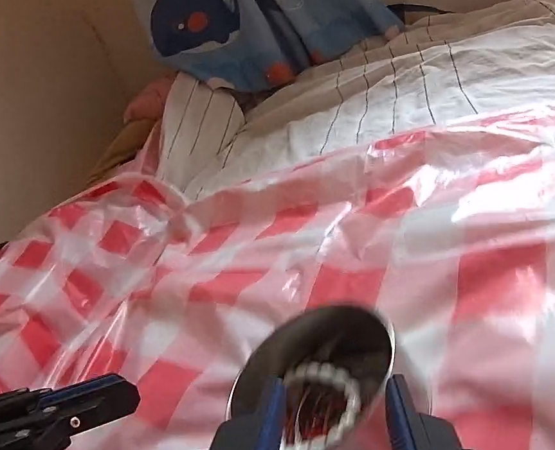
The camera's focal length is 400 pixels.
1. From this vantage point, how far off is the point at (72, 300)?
48.5cm or so.
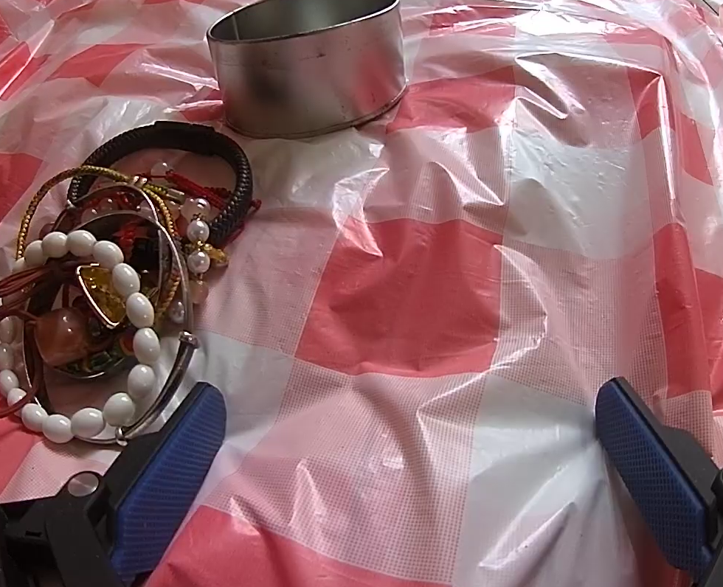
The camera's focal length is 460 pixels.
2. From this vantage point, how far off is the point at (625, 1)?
31.5cm or so.
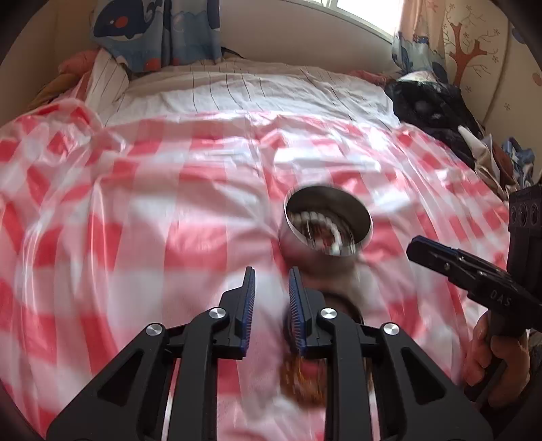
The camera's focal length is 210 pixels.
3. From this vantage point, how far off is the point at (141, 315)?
13.4cm or so.
